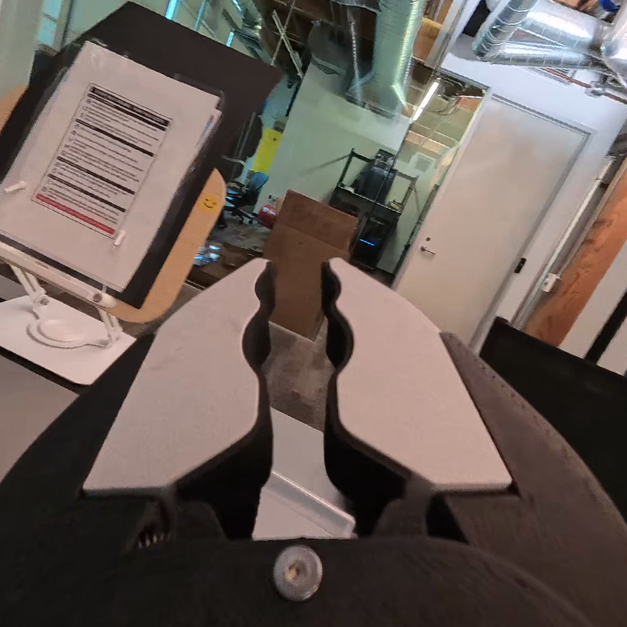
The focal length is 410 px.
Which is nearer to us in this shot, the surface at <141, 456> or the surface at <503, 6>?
The surface at <141, 456> is closest.

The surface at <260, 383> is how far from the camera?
The surface at <260, 383> sits about 3.3 inches away.

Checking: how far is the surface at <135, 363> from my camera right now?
3.4 inches or so.

